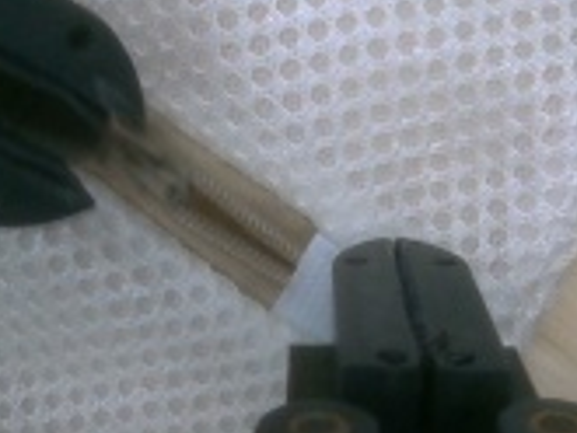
(1) Give me the depth of the surface at column 431, row 109. Measure in metres.
Solution: ~0.109 m.
(2) How far apart, point to point, are the surface at column 459, row 232 and the white strip near column 312, row 270, in metres?
Solution: ~0.022 m.
(3) How far is the white strip near column 312, row 270 from me, looking through this camera, in metres?
Solution: ~0.110 m.
(4) Distance of the zipper near column 197, row 193 from the lens, in metres?
Solution: ~0.113 m.
(5) Can you tell how far the surface at column 389, row 176 is from the camera, in metres?
Solution: ~0.109 m.
(6) how far is it the surface at column 271, row 382 to the surface at column 389, row 176
Measure in metres.
Solution: ~0.034 m.
(7) camera to the surface at column 68, row 274 distance pls
Measure in metres.
Solution: ~0.114 m.
(8) Under 0.3 m from the camera, the surface at column 253, row 64?
Solution: Yes.
